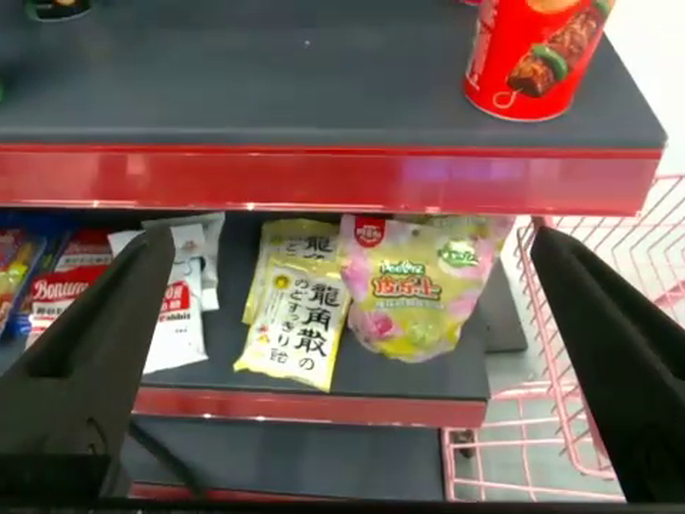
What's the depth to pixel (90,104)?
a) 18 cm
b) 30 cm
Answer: b)
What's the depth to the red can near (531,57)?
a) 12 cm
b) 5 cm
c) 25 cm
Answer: c)
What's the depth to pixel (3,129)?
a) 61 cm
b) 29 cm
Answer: b)
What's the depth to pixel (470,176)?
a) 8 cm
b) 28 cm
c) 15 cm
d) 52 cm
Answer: b)
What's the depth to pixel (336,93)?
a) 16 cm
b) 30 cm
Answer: b)
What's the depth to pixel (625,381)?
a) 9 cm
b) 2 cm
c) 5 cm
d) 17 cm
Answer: a)
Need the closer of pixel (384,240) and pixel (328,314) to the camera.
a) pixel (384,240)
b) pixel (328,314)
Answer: a)
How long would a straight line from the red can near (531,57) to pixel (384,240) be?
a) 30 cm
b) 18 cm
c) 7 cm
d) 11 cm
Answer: a)
